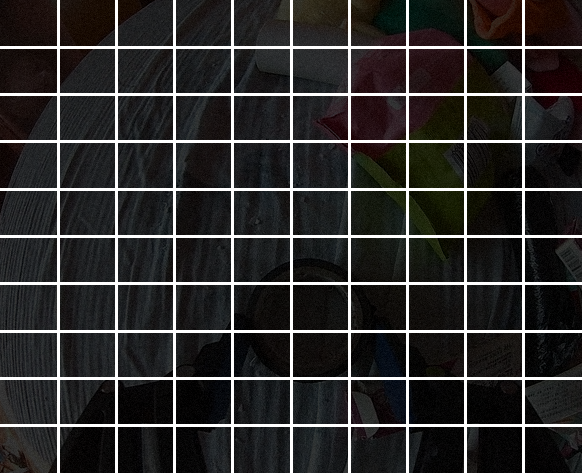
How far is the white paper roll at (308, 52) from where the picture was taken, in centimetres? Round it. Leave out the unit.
15

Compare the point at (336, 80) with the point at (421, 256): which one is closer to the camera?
point at (421, 256)

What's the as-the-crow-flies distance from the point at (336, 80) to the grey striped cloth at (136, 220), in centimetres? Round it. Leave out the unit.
16

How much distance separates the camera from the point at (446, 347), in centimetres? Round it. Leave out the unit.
12

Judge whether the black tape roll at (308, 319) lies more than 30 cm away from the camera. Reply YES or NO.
NO

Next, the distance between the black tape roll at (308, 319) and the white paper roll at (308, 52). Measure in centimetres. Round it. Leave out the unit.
17

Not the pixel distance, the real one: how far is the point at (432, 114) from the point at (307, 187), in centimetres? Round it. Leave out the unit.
8

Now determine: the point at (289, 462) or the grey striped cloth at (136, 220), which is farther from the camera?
grey striped cloth at (136, 220)

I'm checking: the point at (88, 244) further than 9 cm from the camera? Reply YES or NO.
YES

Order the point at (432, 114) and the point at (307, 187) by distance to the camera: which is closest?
point at (432, 114)

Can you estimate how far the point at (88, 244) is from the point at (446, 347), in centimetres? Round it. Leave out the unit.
23

